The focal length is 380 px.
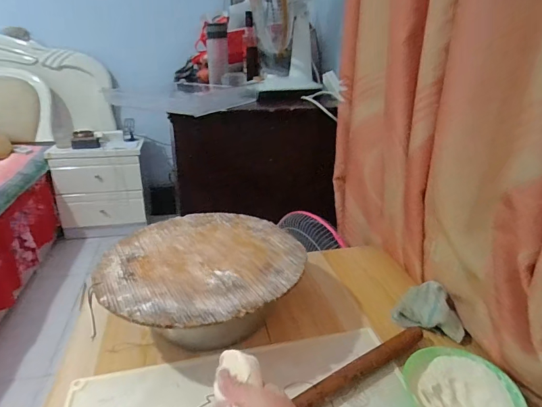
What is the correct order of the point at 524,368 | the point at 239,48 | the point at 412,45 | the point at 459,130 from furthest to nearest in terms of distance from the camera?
the point at 239,48, the point at 412,45, the point at 459,130, the point at 524,368

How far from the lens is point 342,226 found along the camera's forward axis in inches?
45.01

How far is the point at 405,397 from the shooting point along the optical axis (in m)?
0.562

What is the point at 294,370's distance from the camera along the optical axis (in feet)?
2.005

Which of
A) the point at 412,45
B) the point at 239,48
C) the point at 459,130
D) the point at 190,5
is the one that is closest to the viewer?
the point at 459,130

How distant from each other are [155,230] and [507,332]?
25.37 inches

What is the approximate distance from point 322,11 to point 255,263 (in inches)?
56.90

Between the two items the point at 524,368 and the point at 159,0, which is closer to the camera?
the point at 524,368

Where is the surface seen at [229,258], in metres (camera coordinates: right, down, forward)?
(-0.075, 0.099, 0.682)

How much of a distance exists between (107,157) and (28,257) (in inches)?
25.04

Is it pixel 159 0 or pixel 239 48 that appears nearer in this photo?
pixel 239 48

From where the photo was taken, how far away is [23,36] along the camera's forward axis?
2092 mm

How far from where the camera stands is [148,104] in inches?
86.29

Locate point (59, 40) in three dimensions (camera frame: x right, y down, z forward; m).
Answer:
(-1.181, -0.912, 2.120)

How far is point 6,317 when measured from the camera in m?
1.450

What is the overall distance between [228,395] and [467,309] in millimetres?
507

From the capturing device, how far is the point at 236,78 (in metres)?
1.364

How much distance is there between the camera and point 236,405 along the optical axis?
1.127 feet

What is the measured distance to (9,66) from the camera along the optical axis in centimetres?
206.6

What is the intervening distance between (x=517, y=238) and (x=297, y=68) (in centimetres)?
113.8

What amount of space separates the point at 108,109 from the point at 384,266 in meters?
1.913

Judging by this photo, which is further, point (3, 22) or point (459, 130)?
point (3, 22)

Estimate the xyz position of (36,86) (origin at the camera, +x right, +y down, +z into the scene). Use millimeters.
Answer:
(-1227, -615, 1987)
